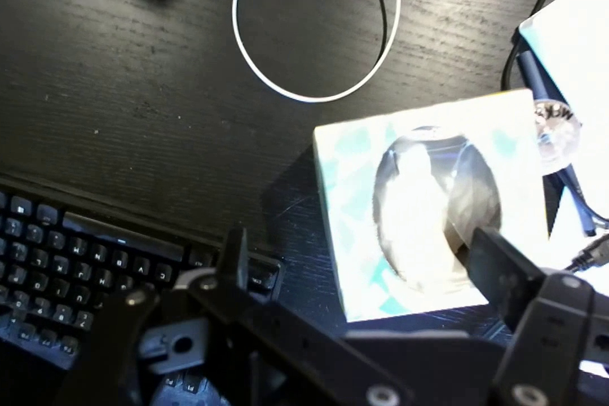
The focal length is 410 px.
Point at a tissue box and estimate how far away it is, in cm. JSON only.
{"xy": [406, 195], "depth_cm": 23.8}
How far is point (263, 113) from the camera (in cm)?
35.4
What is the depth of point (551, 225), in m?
0.347
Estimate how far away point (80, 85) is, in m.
0.363
